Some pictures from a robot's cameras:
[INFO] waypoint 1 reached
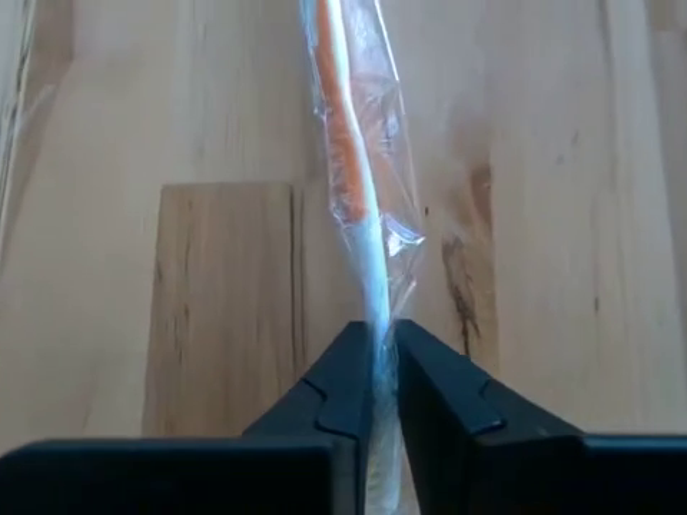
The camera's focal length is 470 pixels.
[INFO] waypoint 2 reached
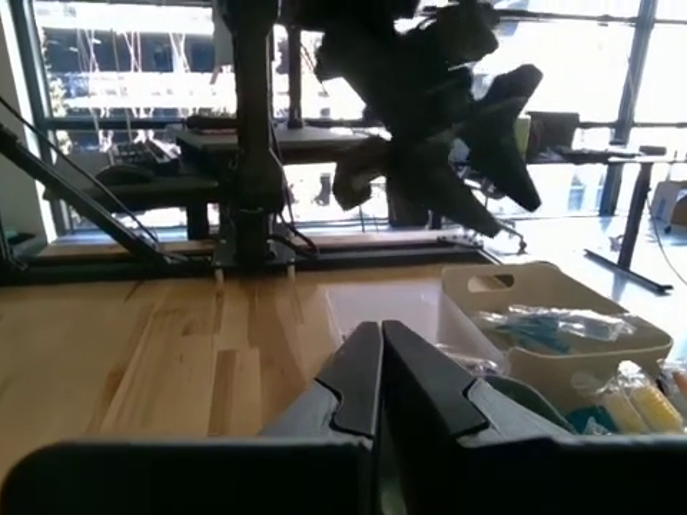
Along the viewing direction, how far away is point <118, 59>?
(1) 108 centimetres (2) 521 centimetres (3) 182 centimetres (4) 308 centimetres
(4) 308 centimetres
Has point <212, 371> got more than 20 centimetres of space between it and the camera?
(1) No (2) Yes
(2) Yes
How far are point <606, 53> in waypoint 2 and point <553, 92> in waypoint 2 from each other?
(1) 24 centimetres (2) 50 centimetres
(2) 50 centimetres
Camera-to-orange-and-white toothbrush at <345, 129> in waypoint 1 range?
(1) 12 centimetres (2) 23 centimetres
(1) 12 centimetres
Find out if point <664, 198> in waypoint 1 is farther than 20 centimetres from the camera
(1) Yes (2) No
(2) No
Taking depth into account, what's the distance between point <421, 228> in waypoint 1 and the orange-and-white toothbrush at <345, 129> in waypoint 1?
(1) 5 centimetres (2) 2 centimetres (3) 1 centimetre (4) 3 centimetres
(4) 3 centimetres
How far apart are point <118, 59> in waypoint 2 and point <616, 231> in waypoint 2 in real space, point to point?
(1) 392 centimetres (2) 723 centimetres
(1) 392 centimetres
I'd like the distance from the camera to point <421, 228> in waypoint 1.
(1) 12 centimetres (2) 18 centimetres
(1) 12 centimetres
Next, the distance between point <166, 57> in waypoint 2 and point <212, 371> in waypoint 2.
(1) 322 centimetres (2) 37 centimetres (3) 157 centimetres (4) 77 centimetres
(1) 322 centimetres
